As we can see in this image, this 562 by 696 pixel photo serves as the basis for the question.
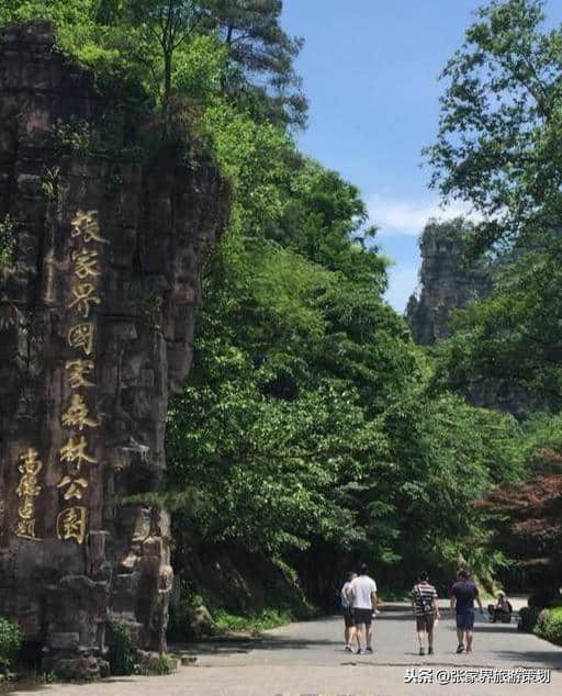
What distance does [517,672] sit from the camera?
1323 cm

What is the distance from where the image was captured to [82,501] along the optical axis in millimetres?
12531

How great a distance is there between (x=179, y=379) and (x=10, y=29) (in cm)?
565

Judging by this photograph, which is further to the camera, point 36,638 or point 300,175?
point 300,175

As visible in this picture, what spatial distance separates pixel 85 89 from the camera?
13969 mm

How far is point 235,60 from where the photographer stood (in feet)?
101

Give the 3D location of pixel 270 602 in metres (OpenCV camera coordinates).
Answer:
(-0.28, 6.93, 25.98)

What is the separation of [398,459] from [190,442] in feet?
41.5

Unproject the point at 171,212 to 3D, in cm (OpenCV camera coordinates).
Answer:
(-161, -200, 1408)

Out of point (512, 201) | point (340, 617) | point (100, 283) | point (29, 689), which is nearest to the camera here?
point (29, 689)

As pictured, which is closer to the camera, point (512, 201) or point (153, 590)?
point (153, 590)

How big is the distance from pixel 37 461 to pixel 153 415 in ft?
5.87

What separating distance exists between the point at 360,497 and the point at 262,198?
10.9 meters

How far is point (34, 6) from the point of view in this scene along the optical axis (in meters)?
18.4

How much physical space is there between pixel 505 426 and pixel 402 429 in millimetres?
16806

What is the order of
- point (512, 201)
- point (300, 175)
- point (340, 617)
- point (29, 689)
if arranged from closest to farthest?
point (29, 689)
point (512, 201)
point (340, 617)
point (300, 175)

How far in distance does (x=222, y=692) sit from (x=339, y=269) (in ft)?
81.8

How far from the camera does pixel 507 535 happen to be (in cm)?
2395

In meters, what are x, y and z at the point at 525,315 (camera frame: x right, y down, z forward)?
(5.15, -0.68, 20.09)

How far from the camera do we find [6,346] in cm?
1288

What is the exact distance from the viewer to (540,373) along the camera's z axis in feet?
66.5

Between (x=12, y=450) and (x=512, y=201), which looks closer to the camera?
(x=12, y=450)

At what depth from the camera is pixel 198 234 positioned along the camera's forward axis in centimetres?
1435
